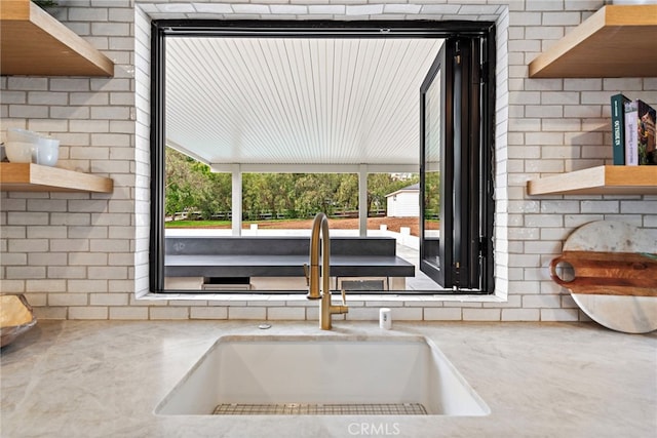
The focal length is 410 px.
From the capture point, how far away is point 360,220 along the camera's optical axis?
276 inches

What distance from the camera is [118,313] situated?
149 cm

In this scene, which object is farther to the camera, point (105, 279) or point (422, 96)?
point (422, 96)

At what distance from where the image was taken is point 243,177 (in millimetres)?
9828

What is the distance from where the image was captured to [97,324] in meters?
1.44

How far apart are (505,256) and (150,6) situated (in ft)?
5.22

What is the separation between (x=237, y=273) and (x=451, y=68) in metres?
2.22

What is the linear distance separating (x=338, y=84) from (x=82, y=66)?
78.9 inches

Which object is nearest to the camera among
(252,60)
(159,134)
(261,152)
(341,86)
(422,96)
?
(159,134)

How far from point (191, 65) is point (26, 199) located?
5.17ft

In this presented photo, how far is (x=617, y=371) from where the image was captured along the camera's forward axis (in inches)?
40.4

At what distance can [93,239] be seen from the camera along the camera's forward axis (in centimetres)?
150

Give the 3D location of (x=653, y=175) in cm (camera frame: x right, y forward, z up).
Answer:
(86, 108, 11)

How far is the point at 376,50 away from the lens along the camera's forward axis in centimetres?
244

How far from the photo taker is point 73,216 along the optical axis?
1.49 metres

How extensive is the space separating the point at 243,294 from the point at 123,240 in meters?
0.48

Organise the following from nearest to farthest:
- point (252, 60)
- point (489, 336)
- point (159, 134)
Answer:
1. point (489, 336)
2. point (159, 134)
3. point (252, 60)

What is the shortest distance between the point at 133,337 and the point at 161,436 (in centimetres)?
65

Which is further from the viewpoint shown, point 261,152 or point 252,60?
point 261,152

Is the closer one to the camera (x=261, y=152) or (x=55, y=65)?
(x=55, y=65)

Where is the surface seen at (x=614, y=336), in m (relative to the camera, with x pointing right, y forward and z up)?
(0.92, 1.32, -0.38)

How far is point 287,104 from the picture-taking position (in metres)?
3.78

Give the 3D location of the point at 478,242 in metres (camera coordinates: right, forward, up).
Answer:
(0.59, 1.61, -0.09)
